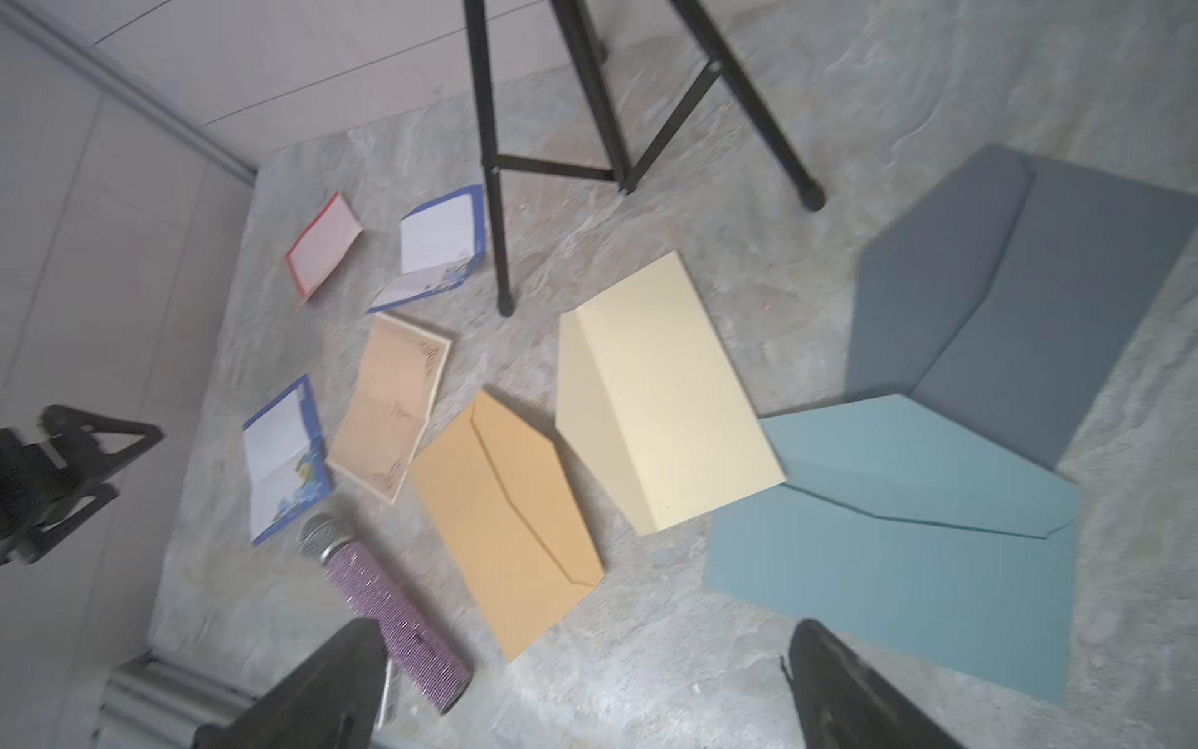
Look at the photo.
[request] So the gripper opens to 20 cm. Is the brown envelope at x=488, y=477 narrow enough for it?
[reply] Yes
[request] Compared to the microphone at x=418, y=648, is the cream envelope at x=659, y=425 more to the left or to the right in this photo?
[reply] right
[request] Someone wants to drag the small card at x=443, y=235 to the cream envelope at x=659, y=425. Do they drag it right or left in the picture?
[reply] right
[request] Does the width of the cream envelope at x=659, y=425 exceed 30 cm?
[reply] No
[request] To move the brown envelope at x=488, y=477 onto the spot where the microphone at x=418, y=648 is, which way and how far in camera left/right, up/down and forward/back? [centimeters] Positive means right and up and forward.
[reply] (-5.6, -14.1, -4.6)
[request] To get the small card at x=443, y=235 to the microphone at x=418, y=648, which way does it have to go in the frame: down or up?
[reply] down
[request] The small card at x=443, y=235 doesn't move. Which direction in the frame, up or down, does the cream envelope at x=659, y=425 have to travel to reach it?
[reply] up
